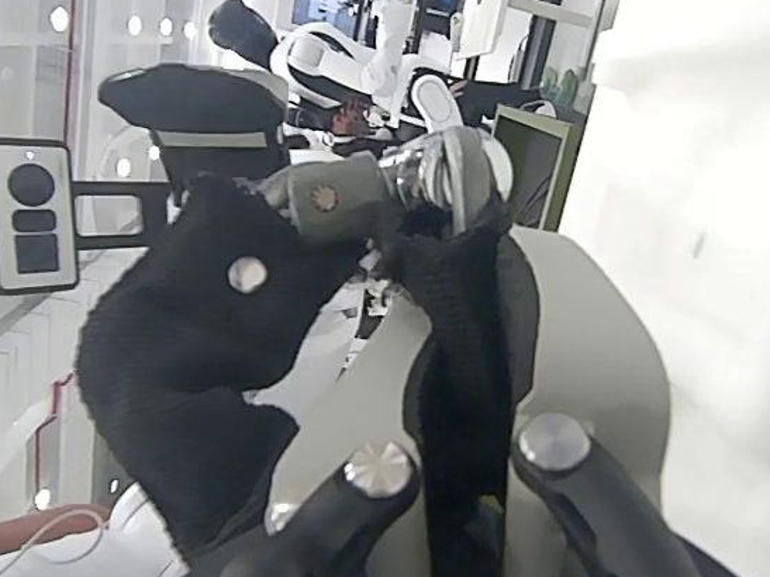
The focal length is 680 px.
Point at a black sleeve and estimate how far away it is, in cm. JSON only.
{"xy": [171, 356], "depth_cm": 11.0}
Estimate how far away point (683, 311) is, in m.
0.337
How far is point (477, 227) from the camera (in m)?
0.115
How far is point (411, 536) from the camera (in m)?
0.091
